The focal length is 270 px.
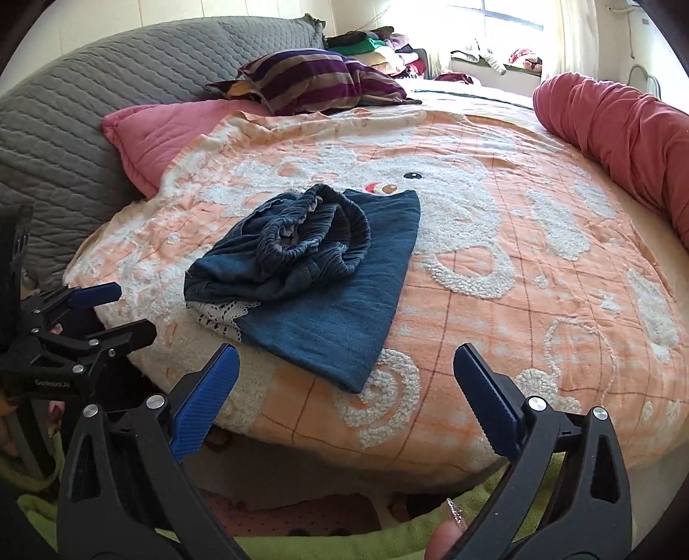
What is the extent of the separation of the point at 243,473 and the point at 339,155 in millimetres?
685

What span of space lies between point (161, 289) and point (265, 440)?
21.4cm

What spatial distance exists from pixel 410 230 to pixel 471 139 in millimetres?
445

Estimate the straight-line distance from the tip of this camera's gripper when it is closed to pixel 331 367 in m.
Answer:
0.05

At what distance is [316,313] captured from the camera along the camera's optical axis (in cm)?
20.7

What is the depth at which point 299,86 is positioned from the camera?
2.139 feet

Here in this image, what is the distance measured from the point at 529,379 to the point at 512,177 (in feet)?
1.27

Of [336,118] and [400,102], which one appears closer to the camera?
[336,118]

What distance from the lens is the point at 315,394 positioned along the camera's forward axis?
0.18 metres

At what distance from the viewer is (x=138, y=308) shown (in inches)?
10.00

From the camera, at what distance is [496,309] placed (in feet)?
0.67

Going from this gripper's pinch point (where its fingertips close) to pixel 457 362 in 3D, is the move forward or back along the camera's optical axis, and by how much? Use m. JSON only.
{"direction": "back", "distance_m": 0.024}

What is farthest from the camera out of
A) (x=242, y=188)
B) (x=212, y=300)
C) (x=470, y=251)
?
(x=242, y=188)

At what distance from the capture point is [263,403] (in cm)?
18.9

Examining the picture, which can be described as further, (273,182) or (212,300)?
(273,182)

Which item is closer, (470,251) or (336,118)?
(470,251)

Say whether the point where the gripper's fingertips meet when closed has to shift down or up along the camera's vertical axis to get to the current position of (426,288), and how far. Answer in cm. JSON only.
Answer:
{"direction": "up", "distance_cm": 2.4}

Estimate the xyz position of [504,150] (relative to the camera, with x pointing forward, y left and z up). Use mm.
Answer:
(477, -367, 285)

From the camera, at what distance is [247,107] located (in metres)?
0.67

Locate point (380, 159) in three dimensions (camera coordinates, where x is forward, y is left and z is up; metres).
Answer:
(0.471, -0.070, 0.220)

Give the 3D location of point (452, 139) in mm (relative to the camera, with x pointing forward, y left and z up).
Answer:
(522, -251, 313)

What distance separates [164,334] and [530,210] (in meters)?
0.51

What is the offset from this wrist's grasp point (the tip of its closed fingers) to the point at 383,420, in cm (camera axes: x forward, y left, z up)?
(3.6, -2.6, -6.6)

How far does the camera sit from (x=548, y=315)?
0.19 metres

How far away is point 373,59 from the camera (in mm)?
1444

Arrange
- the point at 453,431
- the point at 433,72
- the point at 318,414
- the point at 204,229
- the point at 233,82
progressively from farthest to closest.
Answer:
1. the point at 433,72
2. the point at 233,82
3. the point at 204,229
4. the point at 318,414
5. the point at 453,431

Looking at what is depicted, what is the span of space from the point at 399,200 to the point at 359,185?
0.13 metres
